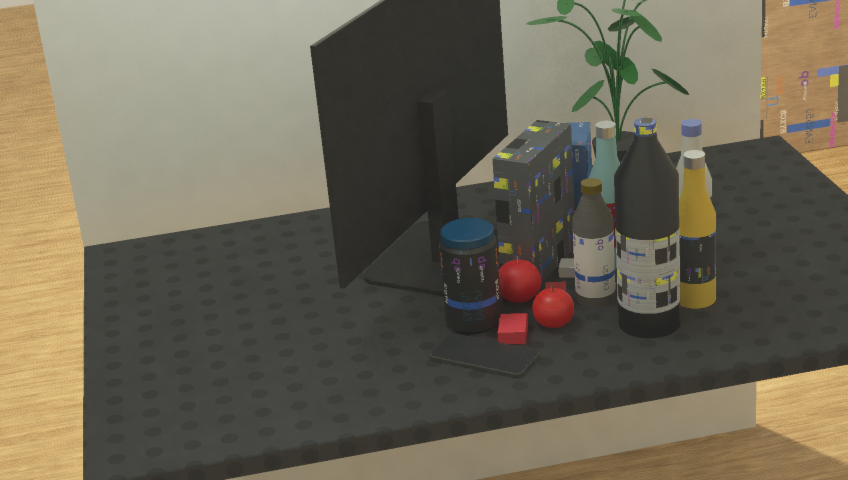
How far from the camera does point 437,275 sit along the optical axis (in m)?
2.336

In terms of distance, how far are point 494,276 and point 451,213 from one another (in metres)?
0.233

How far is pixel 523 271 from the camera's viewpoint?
222.3 centimetres

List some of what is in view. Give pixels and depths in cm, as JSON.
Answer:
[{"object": "jar", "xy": [470, 275], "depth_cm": 213.5}, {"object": "box", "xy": [535, 196], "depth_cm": 223.6}]

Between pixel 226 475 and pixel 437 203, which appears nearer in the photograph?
pixel 226 475

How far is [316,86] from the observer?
6.571 feet

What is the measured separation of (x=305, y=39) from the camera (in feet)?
8.554

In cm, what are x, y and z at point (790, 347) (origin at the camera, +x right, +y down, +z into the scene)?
(50.4, 14.8, 207.6)

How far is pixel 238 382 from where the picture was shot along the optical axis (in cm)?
211.7

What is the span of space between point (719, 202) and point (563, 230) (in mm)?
319

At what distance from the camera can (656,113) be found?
2801 mm

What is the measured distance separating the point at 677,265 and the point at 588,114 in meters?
0.724

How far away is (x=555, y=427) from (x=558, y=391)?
41.16 inches

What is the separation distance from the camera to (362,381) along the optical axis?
2091 mm

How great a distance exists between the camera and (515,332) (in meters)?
2.137

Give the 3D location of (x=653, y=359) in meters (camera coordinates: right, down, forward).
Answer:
(0.316, 0.164, 2.078)

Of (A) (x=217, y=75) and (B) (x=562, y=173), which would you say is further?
(A) (x=217, y=75)

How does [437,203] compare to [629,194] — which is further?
[437,203]
